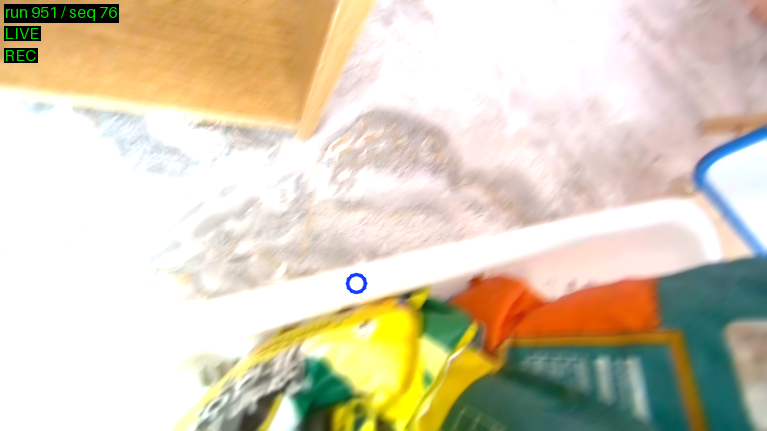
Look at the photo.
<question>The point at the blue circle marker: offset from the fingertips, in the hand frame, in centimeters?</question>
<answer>The arm brings its fingertips to the point at the blue circle marker by translating the gripper 0.1cm right, 2.2cm up and 4.2cm forward.</answer>
